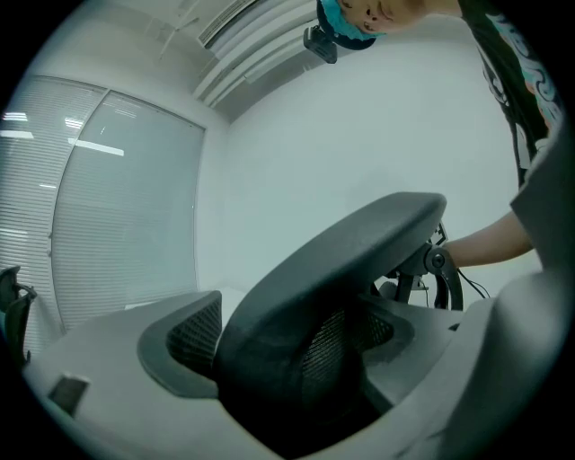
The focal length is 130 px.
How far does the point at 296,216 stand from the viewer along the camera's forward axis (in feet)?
2.749

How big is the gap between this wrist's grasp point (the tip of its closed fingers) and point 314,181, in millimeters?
772

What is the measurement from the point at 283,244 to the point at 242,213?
1.622 feet

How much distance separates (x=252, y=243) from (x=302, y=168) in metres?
0.660

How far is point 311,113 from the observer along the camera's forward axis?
808 millimetres

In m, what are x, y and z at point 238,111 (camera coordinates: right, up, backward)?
(-0.613, 1.484, -1.345)

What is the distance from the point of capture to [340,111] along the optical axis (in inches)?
27.34

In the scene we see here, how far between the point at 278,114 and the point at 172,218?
125.2 cm

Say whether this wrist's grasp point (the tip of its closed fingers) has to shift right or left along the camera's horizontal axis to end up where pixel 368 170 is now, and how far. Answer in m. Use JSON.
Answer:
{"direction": "right", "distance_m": 0.419}

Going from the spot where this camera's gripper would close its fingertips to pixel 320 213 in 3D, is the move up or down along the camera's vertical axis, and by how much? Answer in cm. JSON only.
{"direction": "up", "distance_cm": 14.3}

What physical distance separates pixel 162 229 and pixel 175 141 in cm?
81.0

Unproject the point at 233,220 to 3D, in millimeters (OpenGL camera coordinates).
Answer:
(-491, 78, -1186)

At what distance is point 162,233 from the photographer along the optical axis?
82.5 centimetres

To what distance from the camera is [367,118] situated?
23.71 inches

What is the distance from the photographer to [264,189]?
1000 mm

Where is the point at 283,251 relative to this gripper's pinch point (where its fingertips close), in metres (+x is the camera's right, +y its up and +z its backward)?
(-0.032, -0.091, -0.769)

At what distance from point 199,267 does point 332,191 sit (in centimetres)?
118.0

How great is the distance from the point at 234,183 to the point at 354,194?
1058mm

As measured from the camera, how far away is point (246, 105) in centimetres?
127.1

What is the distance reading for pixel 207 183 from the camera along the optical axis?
1169 mm

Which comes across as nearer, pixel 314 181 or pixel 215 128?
pixel 314 181

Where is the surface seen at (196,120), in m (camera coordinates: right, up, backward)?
(-0.952, 1.139, -1.039)

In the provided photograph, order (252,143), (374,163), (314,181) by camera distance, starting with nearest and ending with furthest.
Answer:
(374,163)
(314,181)
(252,143)

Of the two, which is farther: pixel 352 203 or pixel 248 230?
pixel 248 230

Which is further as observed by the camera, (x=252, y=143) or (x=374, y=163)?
(x=252, y=143)

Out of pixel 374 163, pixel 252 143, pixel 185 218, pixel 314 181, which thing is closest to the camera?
pixel 374 163

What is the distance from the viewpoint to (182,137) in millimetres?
955
